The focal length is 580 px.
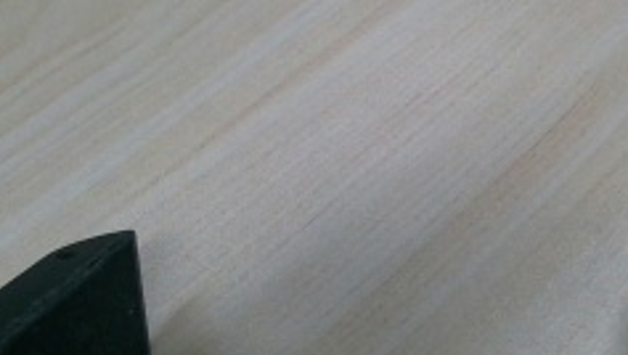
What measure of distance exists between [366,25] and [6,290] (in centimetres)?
9.2

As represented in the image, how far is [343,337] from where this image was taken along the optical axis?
0.315 ft

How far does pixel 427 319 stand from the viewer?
9.6cm

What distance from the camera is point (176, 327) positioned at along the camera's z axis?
0.100 meters

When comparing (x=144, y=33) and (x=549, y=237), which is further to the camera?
(x=144, y=33)

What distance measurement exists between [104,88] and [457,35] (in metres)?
0.077

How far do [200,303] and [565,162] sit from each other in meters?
0.074

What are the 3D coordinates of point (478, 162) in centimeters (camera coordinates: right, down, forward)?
(3.2, -0.3, 11.1)

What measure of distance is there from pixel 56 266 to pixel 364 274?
5.0 centimetres

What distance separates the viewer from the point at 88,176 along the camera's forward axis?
11.8 centimetres

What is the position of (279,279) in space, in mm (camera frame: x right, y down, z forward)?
(-6, 18, 103)

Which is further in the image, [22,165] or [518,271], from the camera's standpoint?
[22,165]

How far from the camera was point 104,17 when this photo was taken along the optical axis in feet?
0.457

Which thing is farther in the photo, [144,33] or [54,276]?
[144,33]

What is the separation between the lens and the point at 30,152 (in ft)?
0.399

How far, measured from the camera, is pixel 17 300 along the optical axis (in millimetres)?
66

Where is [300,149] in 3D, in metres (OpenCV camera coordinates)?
(-0.002, -0.005, 0.116)

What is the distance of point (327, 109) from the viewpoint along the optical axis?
0.120m

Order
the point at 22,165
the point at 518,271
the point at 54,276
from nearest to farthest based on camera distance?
the point at 54,276
the point at 518,271
the point at 22,165

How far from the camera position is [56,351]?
6.5cm

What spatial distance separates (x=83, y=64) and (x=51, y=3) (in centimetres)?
2.2

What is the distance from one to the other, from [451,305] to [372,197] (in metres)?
0.026

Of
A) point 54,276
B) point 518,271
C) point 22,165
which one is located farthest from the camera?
point 22,165
